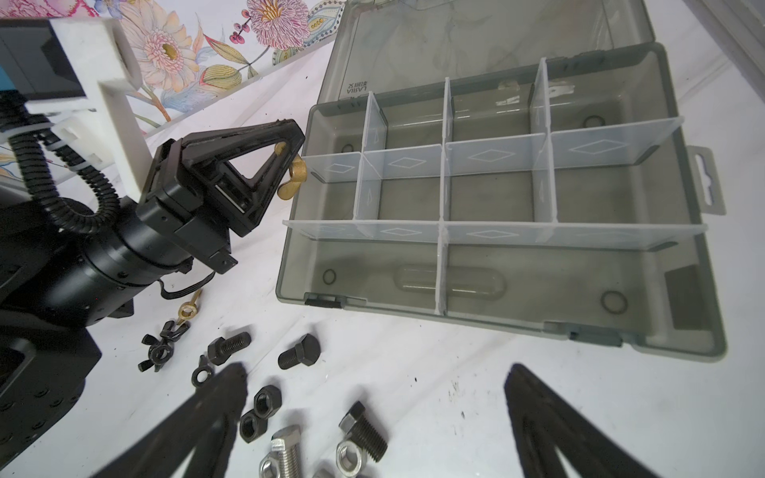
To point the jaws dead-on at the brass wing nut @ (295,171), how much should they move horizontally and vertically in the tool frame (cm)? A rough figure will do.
Roughly 6 cm to the left and 3 cm up.
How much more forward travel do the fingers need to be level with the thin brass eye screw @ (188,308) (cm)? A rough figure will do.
Around 20 cm forward.
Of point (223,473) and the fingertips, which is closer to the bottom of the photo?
Point (223,473) is closer to the bottom edge than the fingertips.
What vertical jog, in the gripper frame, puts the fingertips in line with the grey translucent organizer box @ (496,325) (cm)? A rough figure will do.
The TCP, moving up or down in the gripper's own frame to center on the grey translucent organizer box @ (496,325), needs to go 5 cm down.
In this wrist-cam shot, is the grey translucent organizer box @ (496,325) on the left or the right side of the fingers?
I'd say right.
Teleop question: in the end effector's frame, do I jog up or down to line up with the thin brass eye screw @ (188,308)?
In gripper coordinates, pointing straight at the thin brass eye screw @ (188,308) requires the gripper to move down.
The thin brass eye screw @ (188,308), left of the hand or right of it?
The thin brass eye screw @ (188,308)? left.
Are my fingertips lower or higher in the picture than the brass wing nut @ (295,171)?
The fingertips are lower in the picture.
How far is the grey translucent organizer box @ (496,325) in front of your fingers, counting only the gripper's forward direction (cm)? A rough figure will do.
8 cm in the pointing direction.
